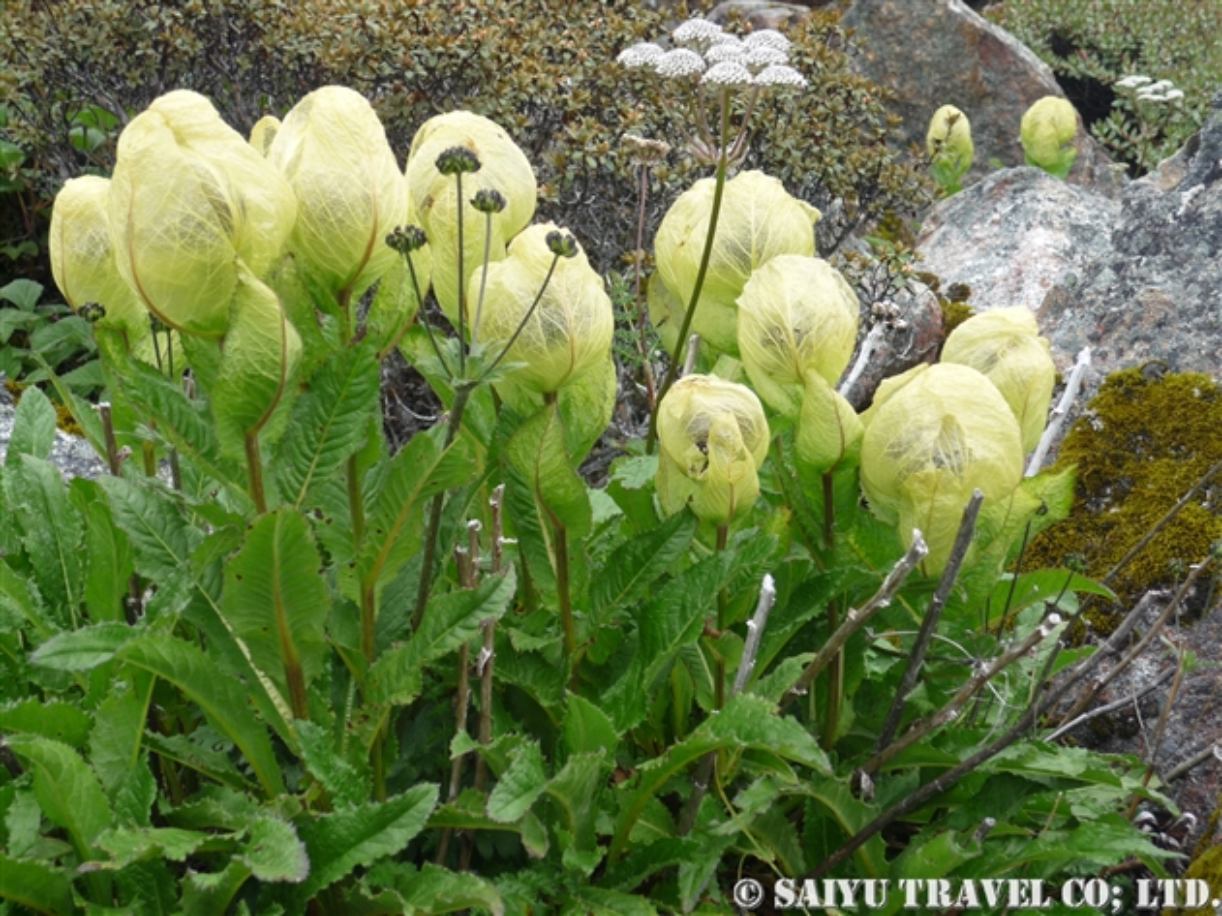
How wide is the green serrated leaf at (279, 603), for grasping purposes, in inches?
It measures about 2.0 inches.
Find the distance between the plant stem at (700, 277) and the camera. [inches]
The camera is 41.1 inches from the plant stem at (700, 277).
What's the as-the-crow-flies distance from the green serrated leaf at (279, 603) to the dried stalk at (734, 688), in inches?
8.8 inches
